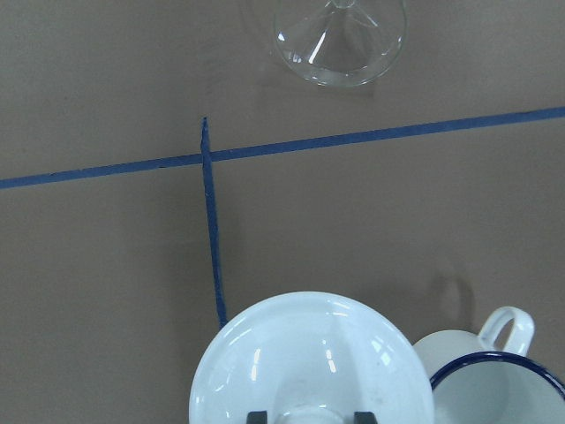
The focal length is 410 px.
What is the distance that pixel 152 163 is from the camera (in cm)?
40.6

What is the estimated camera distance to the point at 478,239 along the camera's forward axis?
36.9cm

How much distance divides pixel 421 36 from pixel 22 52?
0.406 m

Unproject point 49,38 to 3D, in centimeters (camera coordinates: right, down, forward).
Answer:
(-24.3, -18.4, 42.6)

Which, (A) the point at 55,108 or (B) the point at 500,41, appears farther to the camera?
(A) the point at 55,108

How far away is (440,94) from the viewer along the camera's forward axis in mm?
377

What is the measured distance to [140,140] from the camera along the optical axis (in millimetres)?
409

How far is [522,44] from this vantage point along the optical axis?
0.371m

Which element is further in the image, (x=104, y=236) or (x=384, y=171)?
(x=104, y=236)

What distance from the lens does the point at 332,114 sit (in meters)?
0.388

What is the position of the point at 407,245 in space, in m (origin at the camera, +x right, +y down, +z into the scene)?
(0.114, 0.028, 0.375)

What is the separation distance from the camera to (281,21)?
39.8 cm

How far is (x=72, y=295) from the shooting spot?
41.1 cm

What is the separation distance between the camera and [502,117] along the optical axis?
1.216 ft

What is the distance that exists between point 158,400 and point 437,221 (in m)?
0.314

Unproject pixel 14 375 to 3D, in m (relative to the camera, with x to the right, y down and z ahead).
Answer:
(-0.274, 0.165, 0.417)

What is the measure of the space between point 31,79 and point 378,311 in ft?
1.386

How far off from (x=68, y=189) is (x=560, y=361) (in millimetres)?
488

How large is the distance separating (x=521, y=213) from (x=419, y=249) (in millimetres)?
94

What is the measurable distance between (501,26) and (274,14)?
0.211 m

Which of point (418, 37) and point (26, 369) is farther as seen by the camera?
point (26, 369)
